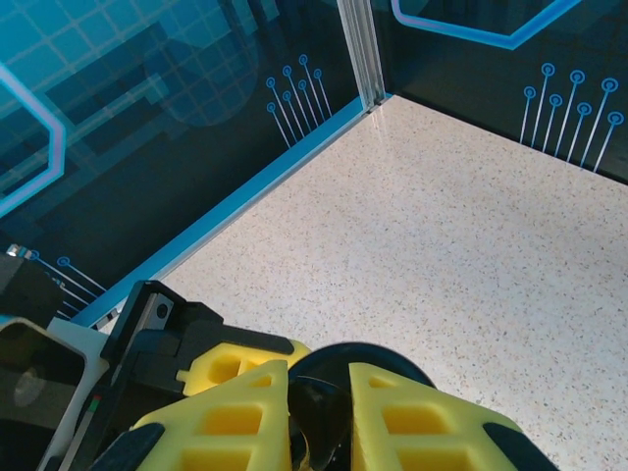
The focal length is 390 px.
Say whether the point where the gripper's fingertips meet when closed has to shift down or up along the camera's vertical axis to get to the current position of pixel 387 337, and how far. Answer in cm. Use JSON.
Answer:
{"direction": "down", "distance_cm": 8.5}

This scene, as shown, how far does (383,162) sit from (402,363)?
578 mm

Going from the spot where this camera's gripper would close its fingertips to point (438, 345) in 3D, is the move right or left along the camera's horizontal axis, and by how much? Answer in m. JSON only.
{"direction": "right", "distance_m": 0.142}

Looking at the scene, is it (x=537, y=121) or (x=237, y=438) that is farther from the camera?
(x=537, y=121)

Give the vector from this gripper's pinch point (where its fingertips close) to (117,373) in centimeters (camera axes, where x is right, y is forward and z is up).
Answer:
(-7.6, 5.1, -1.6)

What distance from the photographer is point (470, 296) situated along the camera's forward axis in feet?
1.544

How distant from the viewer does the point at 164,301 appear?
0.534ft

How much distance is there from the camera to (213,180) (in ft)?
2.278

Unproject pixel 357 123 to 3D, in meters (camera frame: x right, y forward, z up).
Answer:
(0.081, 0.738, 0.224)

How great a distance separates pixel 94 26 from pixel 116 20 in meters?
0.027

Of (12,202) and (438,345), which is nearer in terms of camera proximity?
(438,345)

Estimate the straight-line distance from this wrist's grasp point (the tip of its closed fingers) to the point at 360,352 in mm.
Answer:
19

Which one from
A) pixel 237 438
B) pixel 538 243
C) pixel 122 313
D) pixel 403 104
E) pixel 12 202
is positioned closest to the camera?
pixel 237 438

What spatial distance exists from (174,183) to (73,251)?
0.191 meters

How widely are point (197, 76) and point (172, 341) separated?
54.2 centimetres

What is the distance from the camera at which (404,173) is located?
2.044 feet

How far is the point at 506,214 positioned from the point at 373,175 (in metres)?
0.216

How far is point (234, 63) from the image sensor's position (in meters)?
0.606

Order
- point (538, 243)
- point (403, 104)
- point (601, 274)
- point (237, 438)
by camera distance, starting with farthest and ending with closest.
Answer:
point (403, 104) > point (538, 243) > point (601, 274) > point (237, 438)

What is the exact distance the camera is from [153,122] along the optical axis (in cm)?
57.8

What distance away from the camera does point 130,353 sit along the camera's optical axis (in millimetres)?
141

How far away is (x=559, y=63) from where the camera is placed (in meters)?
0.470

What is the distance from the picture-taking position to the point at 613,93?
0.445 m

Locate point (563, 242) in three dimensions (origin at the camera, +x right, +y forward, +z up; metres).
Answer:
(0.311, 0.477, -0.004)

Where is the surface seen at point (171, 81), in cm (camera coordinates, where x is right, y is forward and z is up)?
(-21.3, 56.3, 23.3)

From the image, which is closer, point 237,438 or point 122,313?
point 237,438

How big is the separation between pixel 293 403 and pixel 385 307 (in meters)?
0.424
